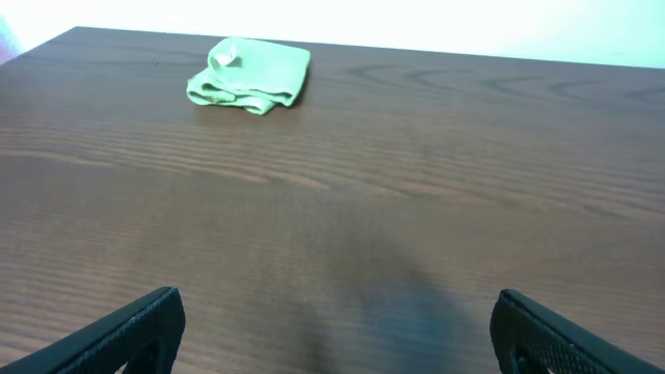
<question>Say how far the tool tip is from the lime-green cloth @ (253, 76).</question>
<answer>38.7 centimeters</answer>
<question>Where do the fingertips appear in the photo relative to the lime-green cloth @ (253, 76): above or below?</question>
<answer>below</answer>
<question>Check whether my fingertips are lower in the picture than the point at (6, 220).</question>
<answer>yes</answer>
